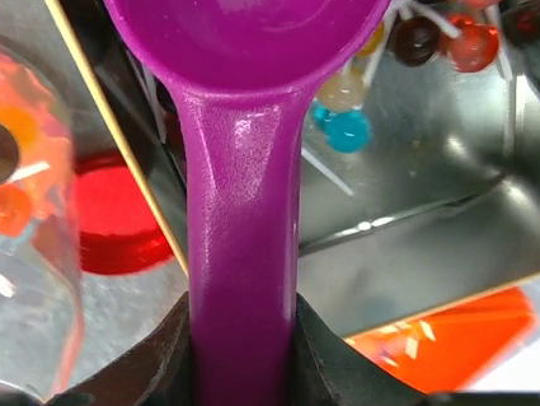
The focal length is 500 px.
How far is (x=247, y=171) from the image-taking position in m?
0.099

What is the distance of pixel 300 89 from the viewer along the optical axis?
0.096 metres

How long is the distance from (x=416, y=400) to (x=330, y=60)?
60 mm

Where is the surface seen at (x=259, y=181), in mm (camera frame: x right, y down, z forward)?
(-2, -4, 100)

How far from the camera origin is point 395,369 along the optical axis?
394mm

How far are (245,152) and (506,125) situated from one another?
0.120 meters

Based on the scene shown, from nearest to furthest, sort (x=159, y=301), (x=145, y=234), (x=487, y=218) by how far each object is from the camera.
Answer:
(x=487, y=218), (x=145, y=234), (x=159, y=301)

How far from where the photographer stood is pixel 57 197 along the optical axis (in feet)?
0.522

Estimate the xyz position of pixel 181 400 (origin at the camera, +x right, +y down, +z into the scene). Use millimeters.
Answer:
(-16, 36, 87)

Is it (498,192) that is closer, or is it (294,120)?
(294,120)

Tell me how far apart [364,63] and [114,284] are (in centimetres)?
17.1

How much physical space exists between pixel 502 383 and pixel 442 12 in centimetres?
48.8

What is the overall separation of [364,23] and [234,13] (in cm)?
2.7

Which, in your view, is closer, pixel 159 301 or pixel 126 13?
pixel 126 13

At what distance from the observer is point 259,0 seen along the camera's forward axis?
0.337ft

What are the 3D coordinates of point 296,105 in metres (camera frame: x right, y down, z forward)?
(0.005, -0.019, 0.098)

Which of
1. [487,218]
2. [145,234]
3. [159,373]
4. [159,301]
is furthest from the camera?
[159,301]

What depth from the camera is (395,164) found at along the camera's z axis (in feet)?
0.639

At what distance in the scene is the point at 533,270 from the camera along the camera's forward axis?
0.520ft

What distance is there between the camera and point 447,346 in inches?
13.71

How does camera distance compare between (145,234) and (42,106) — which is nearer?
(42,106)

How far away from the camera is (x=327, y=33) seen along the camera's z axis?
0.098 meters
